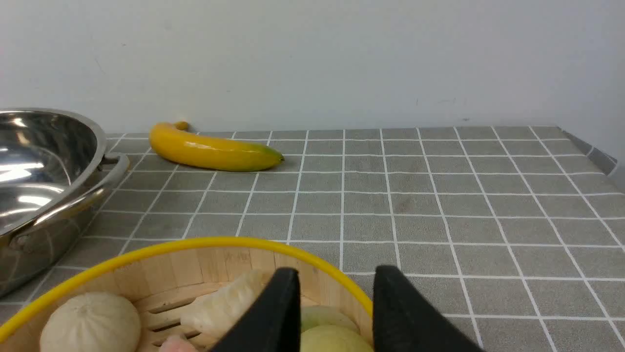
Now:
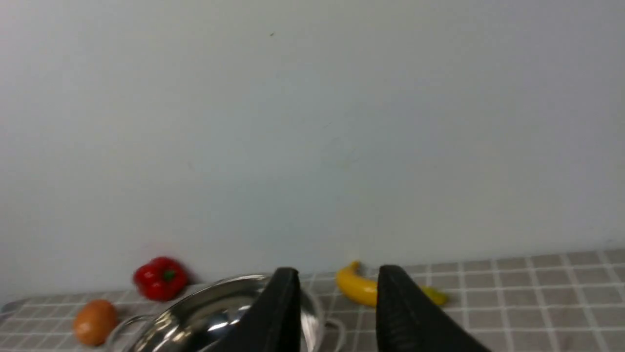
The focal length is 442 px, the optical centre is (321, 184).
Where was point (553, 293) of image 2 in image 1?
[399, 161]
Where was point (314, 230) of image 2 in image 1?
[124, 68]
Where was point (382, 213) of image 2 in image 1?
[215, 52]
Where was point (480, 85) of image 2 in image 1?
out of view
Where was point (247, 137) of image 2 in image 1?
out of view
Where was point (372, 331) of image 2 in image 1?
[182, 191]
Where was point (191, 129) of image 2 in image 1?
out of view
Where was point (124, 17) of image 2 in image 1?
out of view
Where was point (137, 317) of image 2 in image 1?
out of view
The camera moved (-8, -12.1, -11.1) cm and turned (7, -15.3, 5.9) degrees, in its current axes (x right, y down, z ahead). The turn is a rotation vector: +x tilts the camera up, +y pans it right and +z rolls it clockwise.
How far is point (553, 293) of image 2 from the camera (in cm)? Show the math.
In image 1: (399, 161)
Lens distortion: small
With the camera's turn undone = (399, 161) rotated by (-7, 15.3, -5.9) degrees = (530, 201)
Shift in y = 201 − 293 = -92 px
Pixels from centre = 201 − 184 = 17 px
Depth = (focal length × move down − pixels from centre × move ahead) ÷ shift = (442 × (-12.1) − 17 × (-11.1)) ÷ (-92) = (-5348.2 − (-188.7)) ÷ (-92) = -5159.5 ÷ (-92) = 56.1 cm
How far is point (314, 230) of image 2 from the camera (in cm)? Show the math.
In image 1: (124, 68)
Lens distortion: small
With the camera's turn undone = (124, 68) rotated by (-7, 15.3, -5.9) degrees = (249, 144)
Shift in y = 144 − 230 = -86 px
Pixels from centre = 144 − 184 = -40 px
Depth = (focal length × move down − pixels from centre × move ahead) ÷ shift = (442 × (-12.1) − (-40) × (-11.1)) ÷ (-86) = (-5348.2 − 444) ÷ (-86) = -5792.2 ÷ (-86) = 67.4 cm
